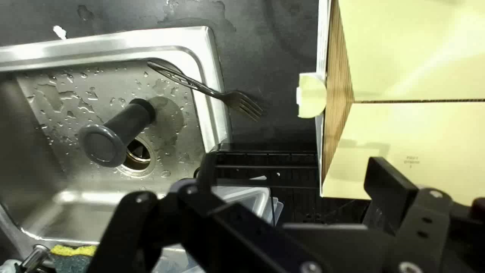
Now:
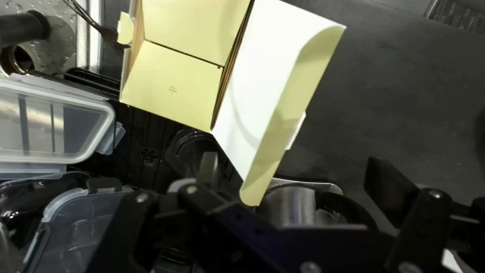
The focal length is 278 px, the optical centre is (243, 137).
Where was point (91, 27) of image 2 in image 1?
[211, 98]
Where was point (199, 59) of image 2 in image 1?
[460, 100]
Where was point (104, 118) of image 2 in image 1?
[260, 197]
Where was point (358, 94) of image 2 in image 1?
out of view
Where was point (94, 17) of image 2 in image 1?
[213, 86]
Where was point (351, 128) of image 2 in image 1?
out of view
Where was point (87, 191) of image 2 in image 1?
out of view
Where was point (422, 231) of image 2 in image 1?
on the gripper
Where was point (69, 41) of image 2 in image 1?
[175, 116]
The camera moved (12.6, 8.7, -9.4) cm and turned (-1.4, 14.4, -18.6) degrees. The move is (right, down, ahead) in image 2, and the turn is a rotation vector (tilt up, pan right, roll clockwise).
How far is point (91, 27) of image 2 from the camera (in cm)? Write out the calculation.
Match in image 1: (211, 98)
Lens distortion: small
With the camera's turn undone = (211, 98) rotated by (1.4, -14.4, 18.6) degrees = (154, 68)
Disparity in x = 154 - 91 = 63 px
Pixels from centre = 154 - 243 = -89 px
Depth = (focal length * move right - pixels from centre * move ahead) / disparity = (278 * 12.6 - (-89) * (-9.4)) / 63 = (3502.8 - 836.6) / 63 = 2666.2 / 63 = 42.3 cm
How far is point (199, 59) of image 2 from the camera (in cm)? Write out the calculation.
Match in image 1: (460, 100)
Lens distortion: small
With the camera's turn undone = (460, 100) rotated by (1.4, -14.4, 18.6) degrees = (367, 150)
Disparity in x = 367 - 199 = 168 px
Pixels from centre = 367 - 243 = 124 px
Depth = (focal length * move right - pixels from centre * move ahead) / disparity = (278 * 12.6 - 124 * (-9.4)) / 168 = (3502.8 - (-1165.6)) / 168 = 4668.4 / 168 = 27.8 cm
